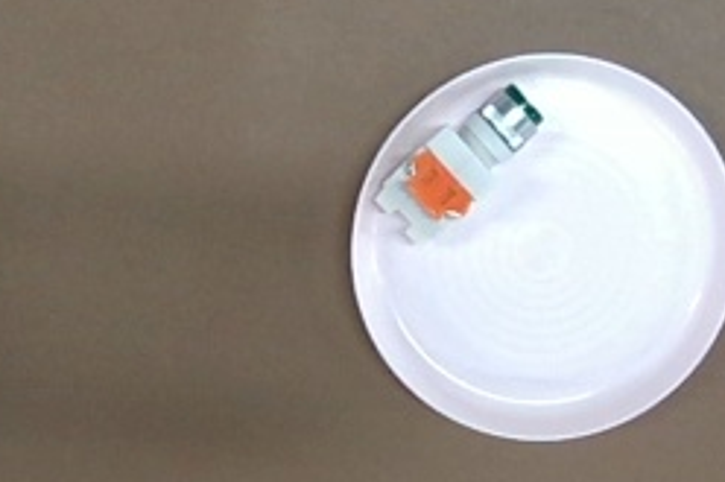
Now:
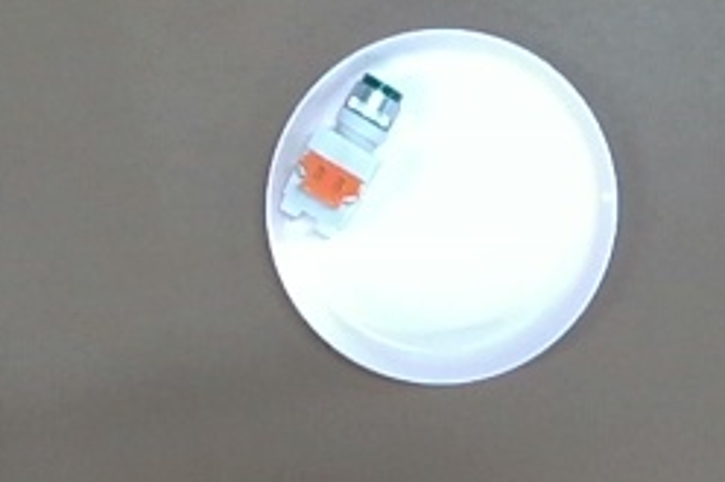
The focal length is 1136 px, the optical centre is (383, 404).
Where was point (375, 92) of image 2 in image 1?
[516, 107]
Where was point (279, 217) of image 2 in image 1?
[370, 208]
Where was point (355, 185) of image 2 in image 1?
[464, 201]
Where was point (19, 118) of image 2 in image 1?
[116, 9]
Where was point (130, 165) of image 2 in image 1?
[224, 98]
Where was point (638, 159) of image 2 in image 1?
out of view
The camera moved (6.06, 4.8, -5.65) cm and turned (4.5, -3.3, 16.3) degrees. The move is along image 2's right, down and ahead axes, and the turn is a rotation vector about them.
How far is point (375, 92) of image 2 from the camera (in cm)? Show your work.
Same point in image 1: (516, 107)
Lens distortion: small
Without the rotation = (516, 107) rotated by (-4.5, 3.3, -16.3) degrees = (503, 164)
Shift in x = 503 - 375 = 128 px
Pixels from centre = 503 - 383 = 120 px
Depth = (focal length * move right - pixels from centre * move ahead) / shift = (1136 * 6.06 - 120 * (-5.65)) / 128 = (6884.16 - (-678)) / 128 = 7562.16 / 128 = 59.1 cm
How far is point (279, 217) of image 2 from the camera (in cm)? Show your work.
Same point in image 1: (370, 208)
Lens distortion: small
Without the rotation = (370, 208) rotated by (-4.5, 3.3, -16.3) degrees = (393, 300)
Shift in x = 393 - 279 = 114 px
Pixels from centre = 393 - 383 = 10 px
Depth = (focal length * move right - pixels from centre * move ahead) / shift = (1136 * 6.06 - 10 * (-5.65)) / 114 = (6884.16 - (-56.5)) / 114 = 6940.66 / 114 = 60.9 cm
